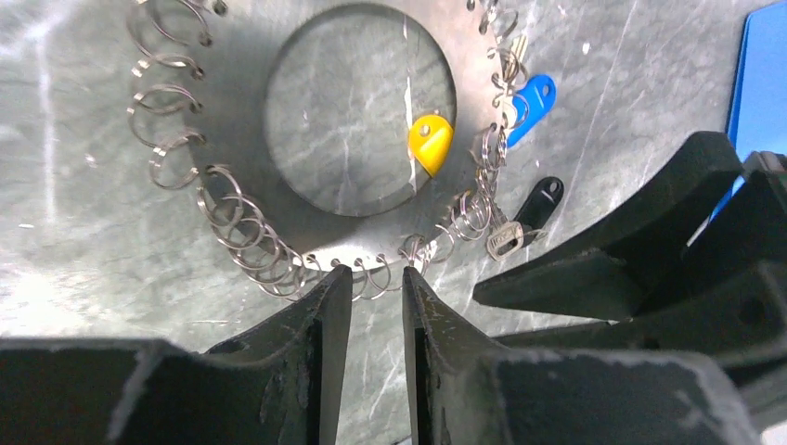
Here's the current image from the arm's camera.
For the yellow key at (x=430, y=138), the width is 2.1 cm.
